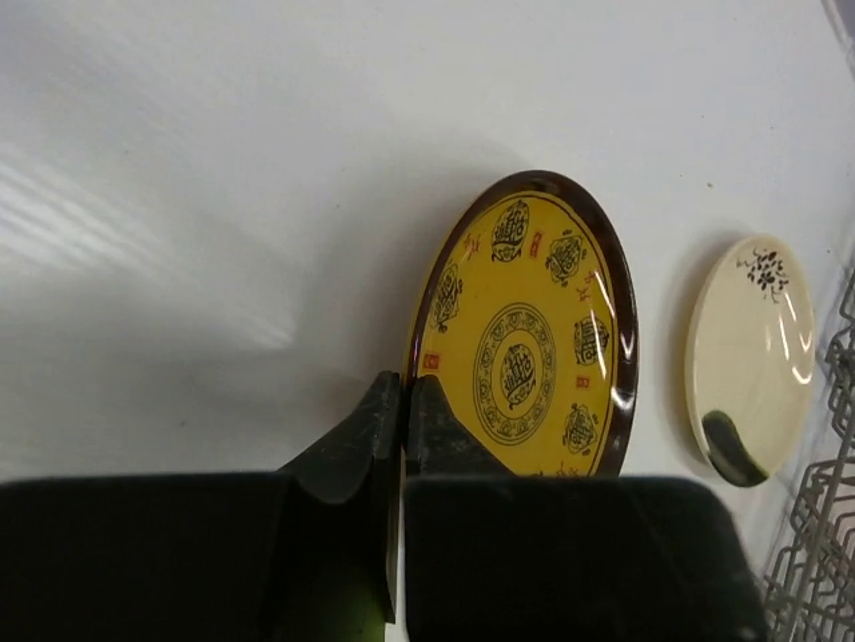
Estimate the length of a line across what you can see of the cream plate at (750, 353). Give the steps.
Actual span ≈ 14.5 cm
Edges: (741, 486), (758, 237)
Span in the image = √((758 − 741)² + (486 − 237)²) = 250 px
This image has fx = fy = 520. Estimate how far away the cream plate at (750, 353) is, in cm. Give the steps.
Depth = focal length × actual span ÷ span in the image = 520 × 14.5 ÷ 250 = 30.2 cm
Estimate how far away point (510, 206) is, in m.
0.187
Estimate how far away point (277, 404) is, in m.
0.158
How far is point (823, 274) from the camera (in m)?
0.382
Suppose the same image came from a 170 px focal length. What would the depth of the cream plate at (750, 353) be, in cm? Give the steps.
Depth = focal length × actual span ÷ span in the image = 170 × 14.5 ÷ 250 = 9.9 cm
